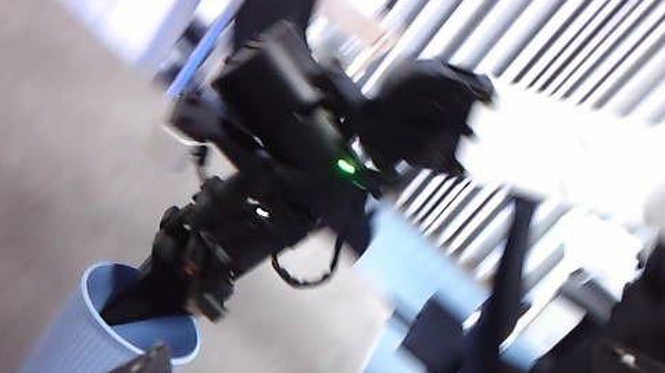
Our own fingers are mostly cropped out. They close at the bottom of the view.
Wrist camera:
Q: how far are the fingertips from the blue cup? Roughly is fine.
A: Approximately 307 mm.
